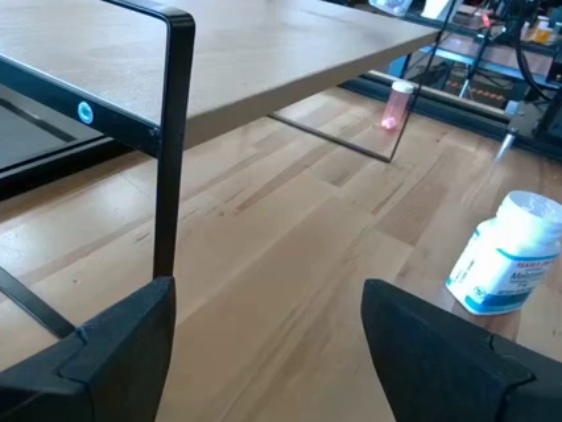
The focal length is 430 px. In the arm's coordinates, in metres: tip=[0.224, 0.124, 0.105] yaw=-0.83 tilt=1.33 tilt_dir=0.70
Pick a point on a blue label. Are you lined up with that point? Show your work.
Blue label: at (511, 252)
Spot straight below the gripper: below the picture
Offset right in the picture ≈ 0.174 m
Offset up in the picture ≈ 0.134 m
Picture right, in the arm's axes = (cos(yaw), sin(yaw)) = (cos(-0.83), sin(-0.83)) = (0.675, -0.738)
Picture up, in the arm's axes = (-sin(yaw), cos(yaw)) = (0.738, 0.675)
Move = offset right × picture right + offset up × picture up = 0.174 × (0.675, -0.738) + 0.134 × (0.738, 0.675) = (0.216, -0.038) m
New position = tip + move = (0.224, 0.124) + (0.216, -0.038) = (0.440, 0.086) m
Length of the move = √(0.216² + (-0.038)²) = 0.219 m
Lined up (within 0.02 m)? 0.219 ≥ 0.02, so no
